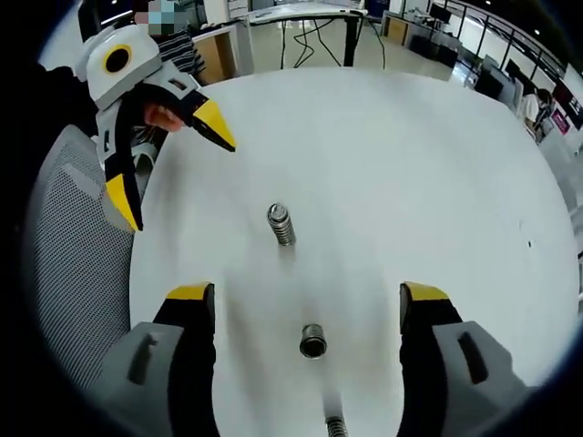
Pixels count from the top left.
Question: Along the viewing direction, how far away is point 410,110? Use a full sentence.
Answer: From the viewpoint of this photo, point 410,110 is 284 millimetres away.

Question: Measure point 319,253 to point 410,110, straight line. Use a full sentence.
Answer: The estimated distance from point 410,110 to point 319,253 is 317 millimetres.

Question: Quick one: depth of point 221,218? Use a full sentence.
Answer: In this image, the depth of point 221,218 is roughly 187 millimetres.

Question: Point 221,218 and point 304,290: distance? Use a full sentence.
Answer: From point 221,218 to point 304,290 it is 109 millimetres.

Question: In this image, is point 304,290 over 200 millimetres away from the camera? Yes or no?
Answer: no

Question: Say the depth of point 355,229. Use a full sentence.
Answer: In this image, the depth of point 355,229 is roughly 177 millimetres.

Question: How far is point 183,144 beyond point 385,358 as seen from the camera? Use a full sentence.
Answer: The range offset of point 183,144 beyond point 385,358 is 143 millimetres.

